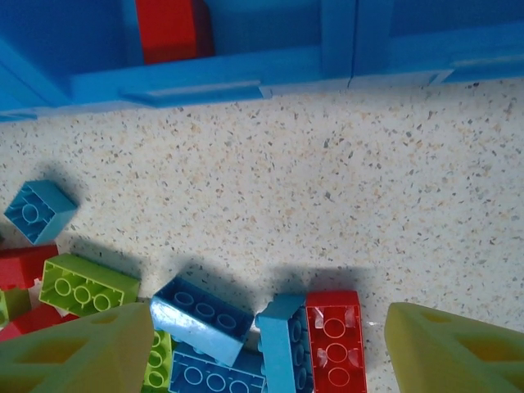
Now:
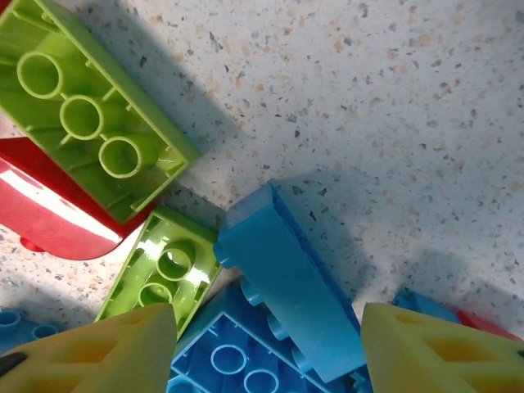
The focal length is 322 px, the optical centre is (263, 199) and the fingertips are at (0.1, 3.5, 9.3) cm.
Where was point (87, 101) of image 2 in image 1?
[80, 287]
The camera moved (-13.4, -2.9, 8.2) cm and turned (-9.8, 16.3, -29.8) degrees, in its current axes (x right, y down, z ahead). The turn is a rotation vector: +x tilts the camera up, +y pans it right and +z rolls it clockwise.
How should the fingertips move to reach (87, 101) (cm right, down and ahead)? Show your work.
In image 1: (80, 287)
Lens distortion: small
Corrected for the turn = (80, 287) rotated by (9.8, -16.3, 29.8) degrees = (-75, 93)
Shift in x = -75 − 87 = -162 px
Pixels from centre = -75 − 263 = -338 px
Depth = (focal length × move right − pixels from centre × move ahead) ÷ shift = (322 × (-13.4) − (-338) × 8.2) ÷ (-162) = (-4314.8 − (-2771.6)) ÷ (-162) = -1543.2 ÷ (-162) = 9.5 cm
Right of the camera = (x − centre x) × depth ÷ focal length = (87 − 263) × 9.5 ÷ 322 = -5.2 cm
Down from the camera = (y − centre y) × depth ÷ focal length = (101 − 199) × 9.5 ÷ 322 = -2.9 cm
Offset = (right, down, depth) − fingertips = (-5.2, -2.9, 9.5) − (0.1, 3.5, 9.3) = (-5.3, -6.4, 0.2) cm
Between the fingers? no
